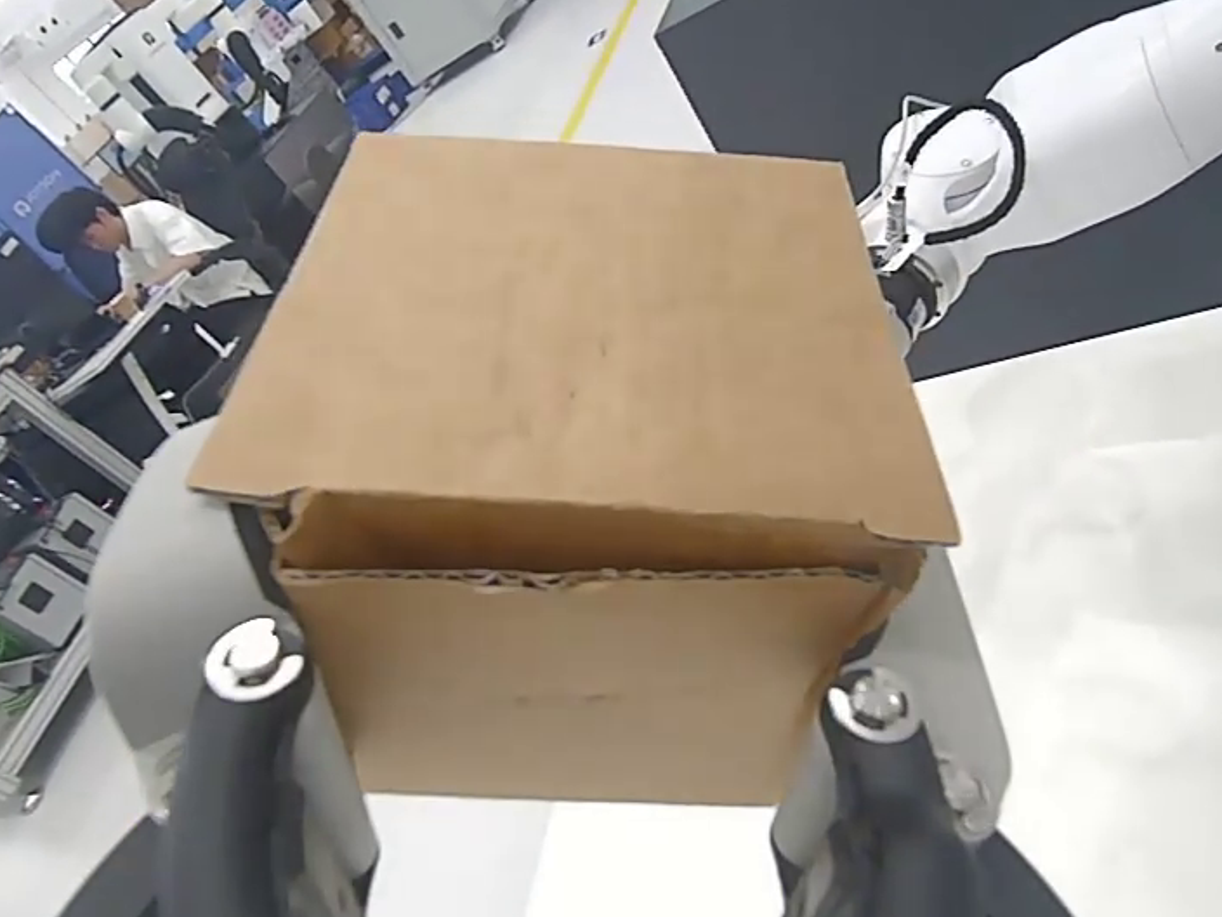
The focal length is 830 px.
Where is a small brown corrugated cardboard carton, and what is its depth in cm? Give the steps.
Pixel: (575, 435)
Endpoints: (201, 454), (945, 487)
Apparent size = sqrt((945 - 201)^2 + (487 - 454)^2) = 745 px
Physical size ≈ 8.5 cm
Distance from the camera = focal length * physical size / apparent size = 830 * 8.5 / 745 = 9.5 cm
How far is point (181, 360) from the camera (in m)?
3.184
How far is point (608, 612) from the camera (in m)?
0.099
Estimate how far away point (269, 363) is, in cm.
10.3
